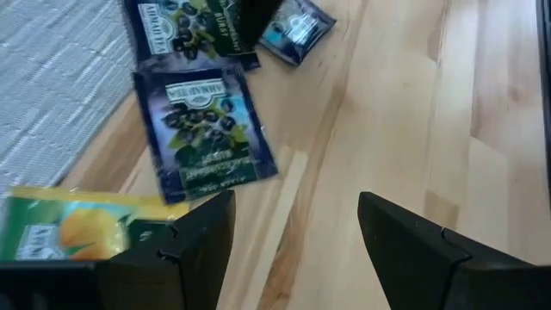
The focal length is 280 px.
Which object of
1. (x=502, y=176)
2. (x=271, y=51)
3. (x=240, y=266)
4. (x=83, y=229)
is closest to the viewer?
(x=83, y=229)

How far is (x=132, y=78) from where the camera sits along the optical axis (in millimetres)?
153

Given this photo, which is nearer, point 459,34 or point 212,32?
point 212,32

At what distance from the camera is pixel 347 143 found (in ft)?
0.637

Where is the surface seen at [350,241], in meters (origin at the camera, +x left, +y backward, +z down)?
(-0.045, -0.172, 0.052)

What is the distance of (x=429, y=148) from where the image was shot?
0.220 m

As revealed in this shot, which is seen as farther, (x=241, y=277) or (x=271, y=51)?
(x=271, y=51)

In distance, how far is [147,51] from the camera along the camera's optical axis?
0.160m

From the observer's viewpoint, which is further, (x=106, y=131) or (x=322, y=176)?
(x=322, y=176)

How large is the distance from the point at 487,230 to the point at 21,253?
0.288 m

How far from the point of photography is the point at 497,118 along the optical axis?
0.264 metres

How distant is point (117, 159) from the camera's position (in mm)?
142

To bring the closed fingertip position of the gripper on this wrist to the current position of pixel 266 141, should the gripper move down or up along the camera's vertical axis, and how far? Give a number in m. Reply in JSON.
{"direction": "up", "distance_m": 0.028}

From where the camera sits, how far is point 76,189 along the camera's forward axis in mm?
131

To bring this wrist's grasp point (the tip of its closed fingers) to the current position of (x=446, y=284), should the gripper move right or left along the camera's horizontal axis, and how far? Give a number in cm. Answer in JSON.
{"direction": "right", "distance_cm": 2.7}

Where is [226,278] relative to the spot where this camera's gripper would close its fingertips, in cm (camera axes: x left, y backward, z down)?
(3.6, -3.3, 4.3)

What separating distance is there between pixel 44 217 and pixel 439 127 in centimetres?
26.7

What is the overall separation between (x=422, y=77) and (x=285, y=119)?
14.4 cm

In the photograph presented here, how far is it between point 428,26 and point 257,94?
0.205 meters

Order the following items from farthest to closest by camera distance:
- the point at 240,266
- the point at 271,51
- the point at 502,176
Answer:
the point at 502,176, the point at 271,51, the point at 240,266

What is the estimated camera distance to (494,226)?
218 millimetres

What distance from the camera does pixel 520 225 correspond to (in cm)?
22.9

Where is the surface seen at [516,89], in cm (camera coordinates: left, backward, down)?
(-25.2, -29.1, -7.2)

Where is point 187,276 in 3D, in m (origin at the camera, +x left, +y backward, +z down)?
(0.020, -0.061, 0.026)

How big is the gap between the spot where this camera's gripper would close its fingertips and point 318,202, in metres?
0.066

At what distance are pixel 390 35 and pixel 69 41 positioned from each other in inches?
9.45

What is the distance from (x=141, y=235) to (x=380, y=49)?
226 mm
